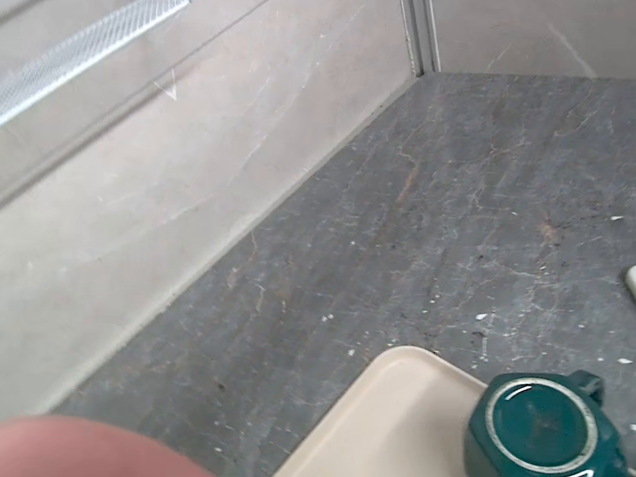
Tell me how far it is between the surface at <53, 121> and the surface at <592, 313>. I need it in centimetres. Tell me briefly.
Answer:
The distance is about 55.4 centimetres.
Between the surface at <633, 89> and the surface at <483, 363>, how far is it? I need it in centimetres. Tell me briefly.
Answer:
Best guess: 40.7 centimetres.
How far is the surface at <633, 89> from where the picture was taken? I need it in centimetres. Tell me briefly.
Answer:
Its depth is about 58.3 centimetres.
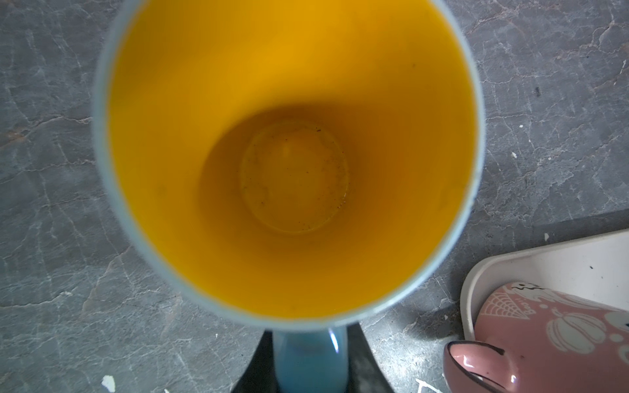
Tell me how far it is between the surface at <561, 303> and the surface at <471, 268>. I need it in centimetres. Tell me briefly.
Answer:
The distance is about 4.8 centimetres.
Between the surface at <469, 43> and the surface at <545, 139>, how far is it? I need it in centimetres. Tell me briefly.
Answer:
Best guess: 10.6 centimetres.
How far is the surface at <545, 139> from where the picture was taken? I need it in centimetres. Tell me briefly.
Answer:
Its depth is about 19.7 centimetres.
